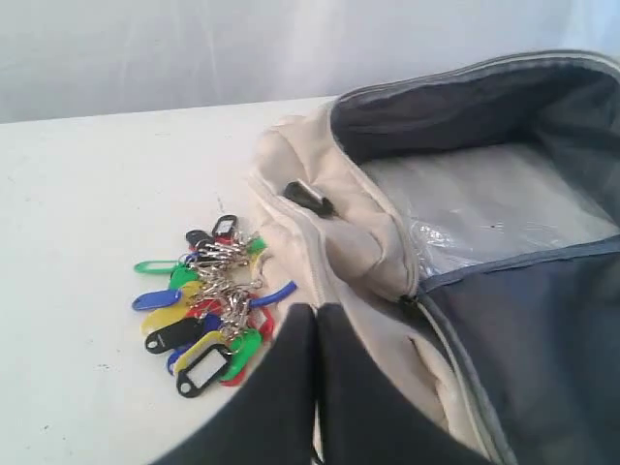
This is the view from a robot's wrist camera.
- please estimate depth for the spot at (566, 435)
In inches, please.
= 10.9
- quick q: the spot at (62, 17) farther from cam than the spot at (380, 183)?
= yes
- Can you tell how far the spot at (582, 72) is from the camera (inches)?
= 20.1
